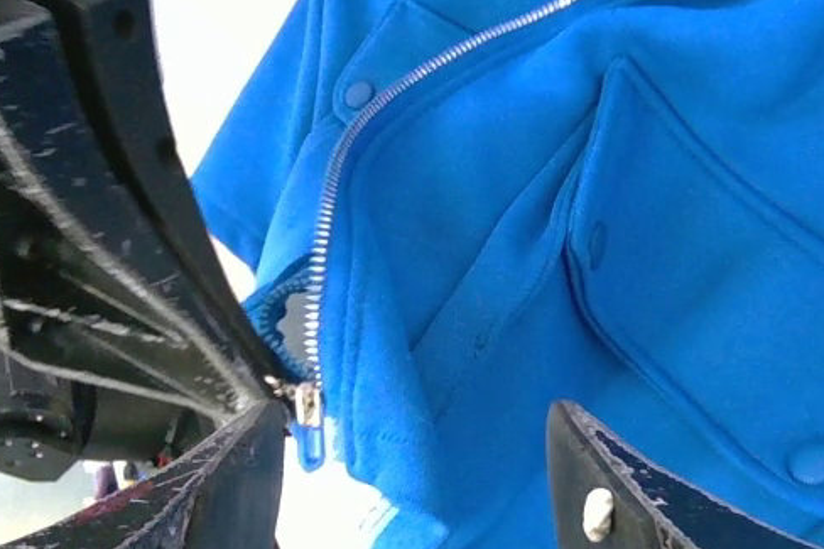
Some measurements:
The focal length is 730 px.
Operator: To approach the slider @ (306,402) from the side away from the patch pocket @ (765,328), do I come in from the right or left, in the camera view?
A) right
B) left
Robot: B) left
Operator: If this photo were flipped vertically, top to bottom, would the patch pocket @ (765,328) be on the left or right side of the slider @ (306,402)?
A) left
B) right
Robot: B) right
